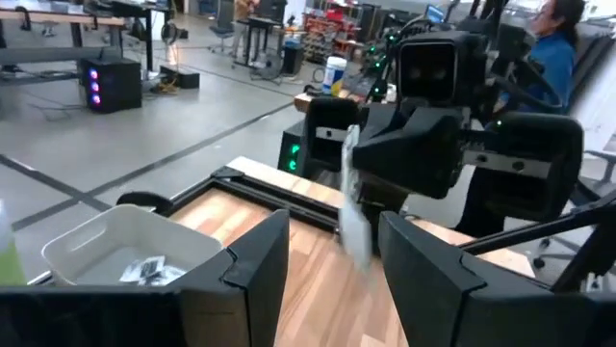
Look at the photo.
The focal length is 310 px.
**Determine the axial distance between the fingertips and the narrow pale green-white packet located at 15,275. (Unit: m) No need to be exact.**
0.13

**Give the horizontal offset in the image from the fingertips to the narrow pale green-white packet located at 15,275. (Unit: m) No need to be exact.**
0.27 left

**Using the camera on the wrist, should the hand be nudged up or down to point right at the narrow pale green-white packet located at 15,275?**
down

